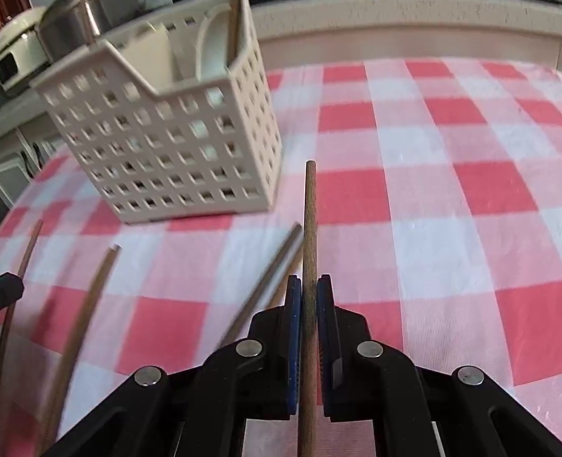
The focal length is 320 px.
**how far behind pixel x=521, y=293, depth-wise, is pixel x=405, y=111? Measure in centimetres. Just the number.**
14.6

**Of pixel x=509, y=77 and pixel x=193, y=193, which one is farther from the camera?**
pixel x=509, y=77

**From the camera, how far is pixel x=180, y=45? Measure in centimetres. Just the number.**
21.2

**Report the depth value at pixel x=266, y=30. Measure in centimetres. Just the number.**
37.1

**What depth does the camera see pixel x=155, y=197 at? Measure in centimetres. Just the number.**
23.4

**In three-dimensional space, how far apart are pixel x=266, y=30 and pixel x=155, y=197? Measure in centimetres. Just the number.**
28.5

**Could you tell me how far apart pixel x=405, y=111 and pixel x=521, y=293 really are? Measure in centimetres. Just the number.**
21.4

